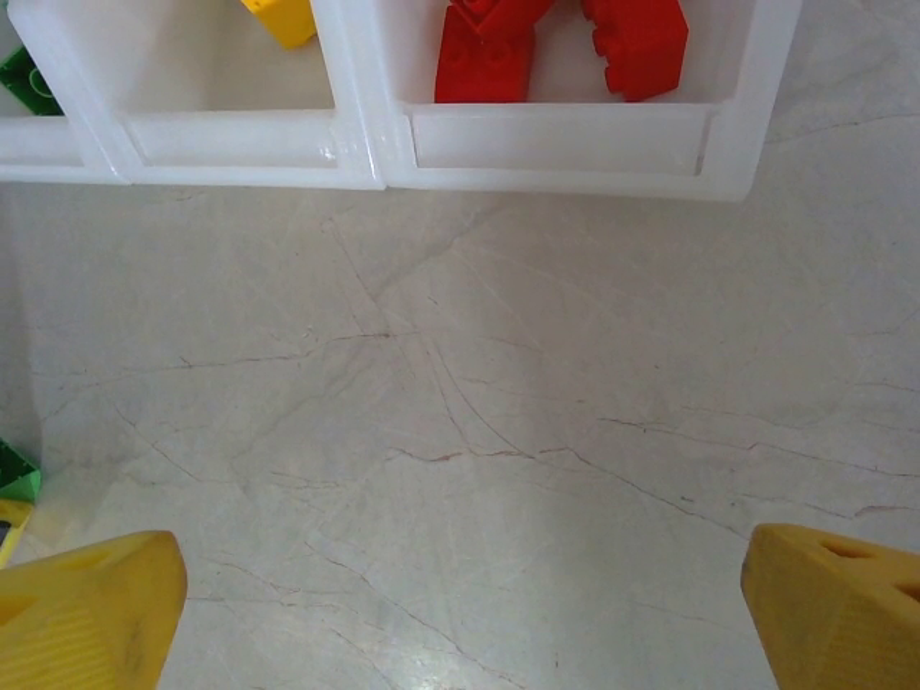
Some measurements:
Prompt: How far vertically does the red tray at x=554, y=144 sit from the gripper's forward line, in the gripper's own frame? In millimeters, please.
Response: up 52 millimeters

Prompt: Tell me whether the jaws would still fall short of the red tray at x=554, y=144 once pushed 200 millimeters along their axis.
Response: no

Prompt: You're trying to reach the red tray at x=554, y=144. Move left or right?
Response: right

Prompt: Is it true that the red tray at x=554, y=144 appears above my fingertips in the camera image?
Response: yes

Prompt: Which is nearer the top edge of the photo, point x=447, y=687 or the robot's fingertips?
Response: the robot's fingertips

